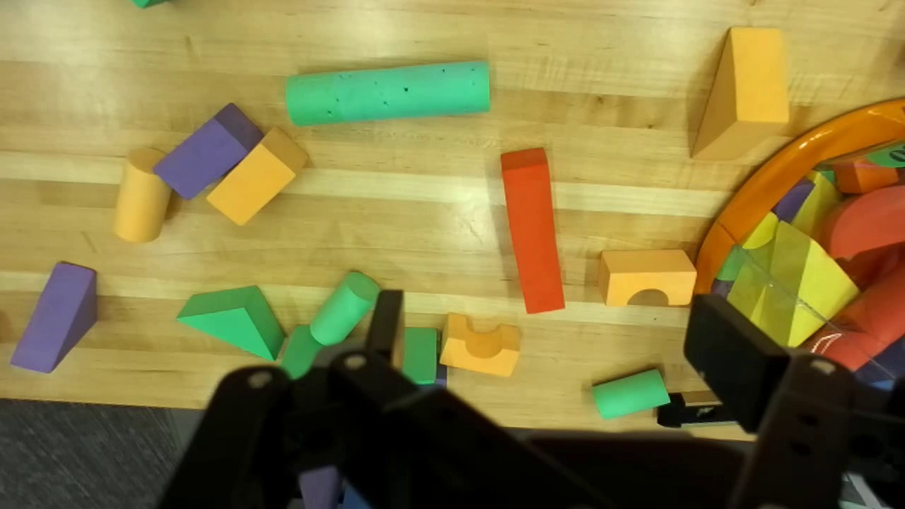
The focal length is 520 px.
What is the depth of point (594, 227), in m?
0.474
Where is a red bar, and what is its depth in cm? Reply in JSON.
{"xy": [534, 234], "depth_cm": 43.9}
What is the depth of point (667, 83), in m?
0.402
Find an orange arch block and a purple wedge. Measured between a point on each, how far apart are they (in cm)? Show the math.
Orange arch block: at (483, 348), depth: about 52.3 cm
Purple wedge: at (59, 319), depth: about 50.8 cm
Gap in the image plane: about 41.8 cm
Depth gap = 52.3 - 50.8 = 1.5 cm
Straight-line distance = sqrt(gap in the image plane^2 + depth gap^2) = sqrt(41.8^2 + 1.5^2) = 41.8 cm
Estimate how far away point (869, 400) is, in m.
0.112
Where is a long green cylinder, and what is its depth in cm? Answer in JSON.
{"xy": [387, 92], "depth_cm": 38.3}
